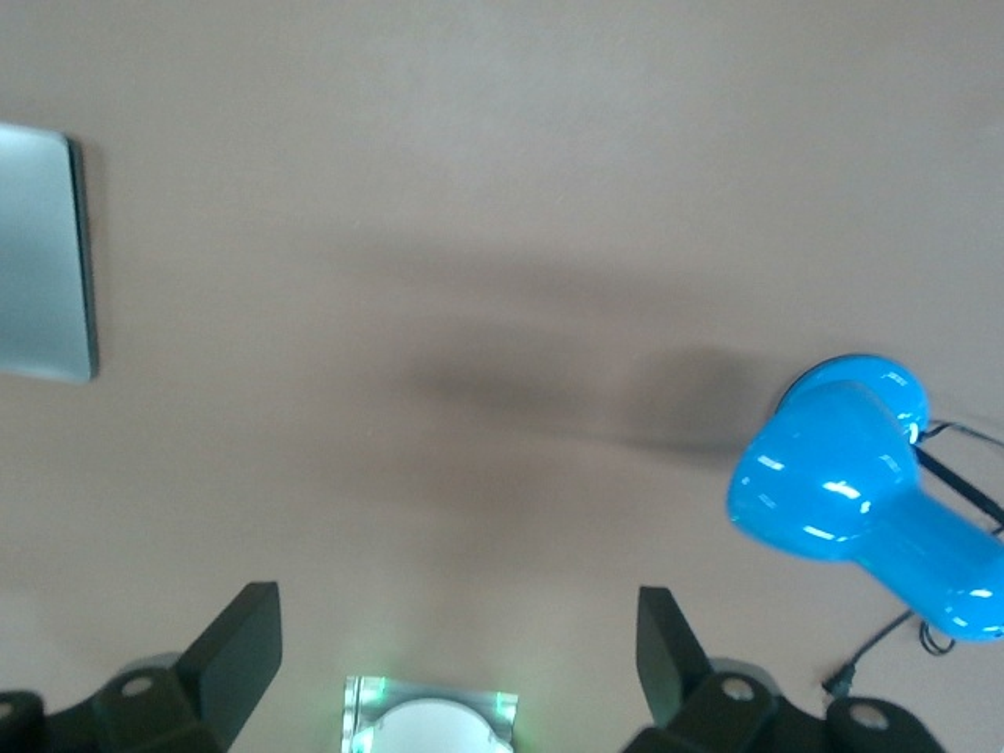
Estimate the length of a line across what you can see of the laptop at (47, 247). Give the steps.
Physical size ≈ 21.4 cm
Opposite edges: (47, 130), (47, 377)
Size in pixels = 377 - 130 = 247 px
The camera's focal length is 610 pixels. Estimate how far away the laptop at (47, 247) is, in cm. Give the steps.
Depth = focal length * physical size / size in pixels = 610 * 21.4 / 247 = 52.9 cm
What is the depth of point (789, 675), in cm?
67.8
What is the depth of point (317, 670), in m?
0.68
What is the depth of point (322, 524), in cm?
61.1
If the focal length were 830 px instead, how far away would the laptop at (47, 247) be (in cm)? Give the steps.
Depth = focal length * physical size / size in pixels = 830 * 21.4 / 247 = 71.9 cm
